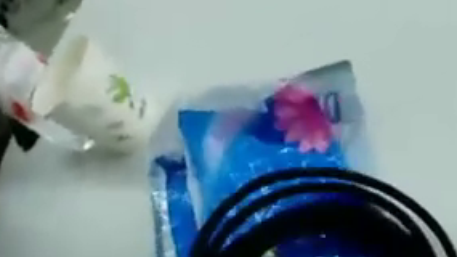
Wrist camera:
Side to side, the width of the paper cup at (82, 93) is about 5.5 centimetres.
